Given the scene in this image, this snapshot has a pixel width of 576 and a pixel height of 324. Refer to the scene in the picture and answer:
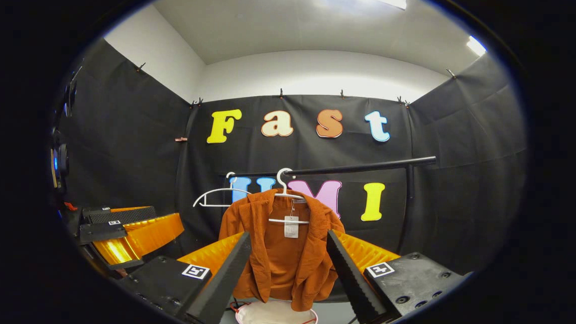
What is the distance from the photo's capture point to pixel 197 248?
93.0 centimetres

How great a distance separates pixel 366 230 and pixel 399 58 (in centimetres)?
293.8

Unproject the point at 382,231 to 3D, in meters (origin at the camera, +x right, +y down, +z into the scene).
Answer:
(0.653, 0.549, 0.859)

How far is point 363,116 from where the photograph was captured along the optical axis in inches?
43.24

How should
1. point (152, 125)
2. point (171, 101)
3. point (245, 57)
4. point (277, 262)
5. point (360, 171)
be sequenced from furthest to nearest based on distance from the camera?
point (245, 57) > point (171, 101) > point (152, 125) > point (277, 262) > point (360, 171)

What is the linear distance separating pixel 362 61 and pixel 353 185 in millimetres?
2052

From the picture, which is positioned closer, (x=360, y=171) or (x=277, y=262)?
(x=360, y=171)

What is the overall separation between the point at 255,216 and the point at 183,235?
98.4 cm

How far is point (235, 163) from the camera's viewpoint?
1.07 meters

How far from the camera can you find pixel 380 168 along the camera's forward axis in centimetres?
32.5

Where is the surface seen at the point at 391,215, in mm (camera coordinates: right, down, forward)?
(717, 420, 875)

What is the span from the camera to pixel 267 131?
1.12 metres

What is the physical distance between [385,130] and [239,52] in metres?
2.27

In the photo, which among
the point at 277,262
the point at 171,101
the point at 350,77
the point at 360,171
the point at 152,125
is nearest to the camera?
the point at 360,171

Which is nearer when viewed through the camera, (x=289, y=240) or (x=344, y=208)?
(x=289, y=240)

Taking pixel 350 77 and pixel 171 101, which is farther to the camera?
pixel 350 77

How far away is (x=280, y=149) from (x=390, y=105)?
42.08 inches

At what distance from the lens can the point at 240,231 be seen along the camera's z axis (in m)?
0.44

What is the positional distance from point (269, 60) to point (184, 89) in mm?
1231

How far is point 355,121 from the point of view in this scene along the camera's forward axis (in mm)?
1089

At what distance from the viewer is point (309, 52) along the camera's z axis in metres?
1.77

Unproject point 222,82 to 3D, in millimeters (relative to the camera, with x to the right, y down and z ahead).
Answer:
(-862, -1174, 1721)

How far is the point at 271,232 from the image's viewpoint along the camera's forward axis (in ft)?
1.66
